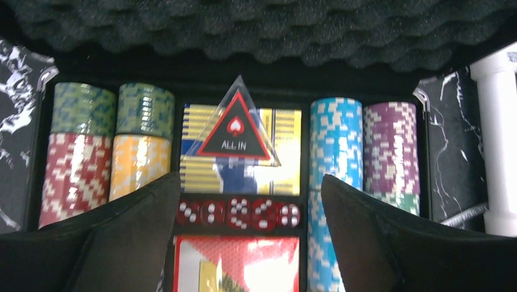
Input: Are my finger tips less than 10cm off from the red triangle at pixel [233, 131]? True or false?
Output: true
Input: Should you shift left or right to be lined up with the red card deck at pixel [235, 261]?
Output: The answer is left.
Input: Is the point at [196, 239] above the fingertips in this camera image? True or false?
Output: False.
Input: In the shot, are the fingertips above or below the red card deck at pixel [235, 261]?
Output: In the shot, the fingertips are above the red card deck at pixel [235, 261].
